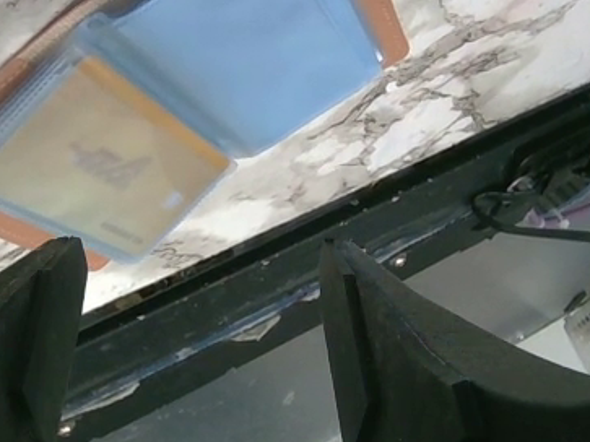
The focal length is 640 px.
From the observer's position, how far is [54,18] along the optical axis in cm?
17.2

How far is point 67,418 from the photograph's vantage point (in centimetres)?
36.9

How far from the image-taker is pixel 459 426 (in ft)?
0.22

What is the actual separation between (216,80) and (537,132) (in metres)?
0.29

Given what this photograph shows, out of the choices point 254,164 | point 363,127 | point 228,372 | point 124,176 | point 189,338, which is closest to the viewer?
point 124,176

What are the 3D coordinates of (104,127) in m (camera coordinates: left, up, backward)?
(0.061, 0.030, -0.198)

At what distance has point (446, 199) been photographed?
1.410ft

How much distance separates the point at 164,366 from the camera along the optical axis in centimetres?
38.7

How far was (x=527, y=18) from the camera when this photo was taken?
1.023 ft

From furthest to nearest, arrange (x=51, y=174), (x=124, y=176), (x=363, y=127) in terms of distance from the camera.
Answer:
1. (x=363, y=127)
2. (x=124, y=176)
3. (x=51, y=174)

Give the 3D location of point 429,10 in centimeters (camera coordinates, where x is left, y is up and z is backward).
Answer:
(-5.6, 8.7, -26.5)

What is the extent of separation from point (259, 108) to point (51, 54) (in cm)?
7.7

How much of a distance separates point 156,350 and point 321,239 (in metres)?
0.12

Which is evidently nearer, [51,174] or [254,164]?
[51,174]

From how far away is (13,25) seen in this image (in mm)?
166

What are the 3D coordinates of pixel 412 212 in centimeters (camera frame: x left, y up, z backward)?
(-7.4, 0.6, -41.7)

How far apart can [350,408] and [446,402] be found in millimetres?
56

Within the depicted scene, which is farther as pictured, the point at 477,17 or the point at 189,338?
the point at 189,338

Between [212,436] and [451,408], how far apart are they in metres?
0.51

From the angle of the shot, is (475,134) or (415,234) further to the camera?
(415,234)

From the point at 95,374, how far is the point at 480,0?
27.5cm

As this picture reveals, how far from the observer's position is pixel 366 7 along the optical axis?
21.6 cm

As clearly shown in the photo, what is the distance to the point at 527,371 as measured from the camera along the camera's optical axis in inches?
3.10
